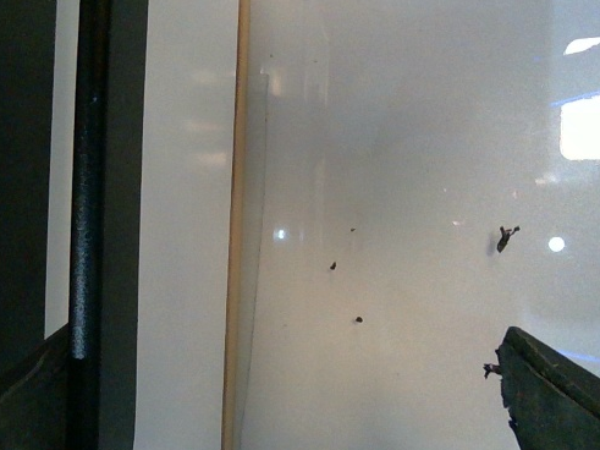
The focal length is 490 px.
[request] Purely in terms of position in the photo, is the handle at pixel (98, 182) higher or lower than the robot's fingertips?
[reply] higher
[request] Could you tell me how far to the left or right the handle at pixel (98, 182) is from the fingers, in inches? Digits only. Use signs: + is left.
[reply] 1.3
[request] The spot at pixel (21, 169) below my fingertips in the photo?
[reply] no
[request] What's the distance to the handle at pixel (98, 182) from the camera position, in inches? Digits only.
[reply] 3.2
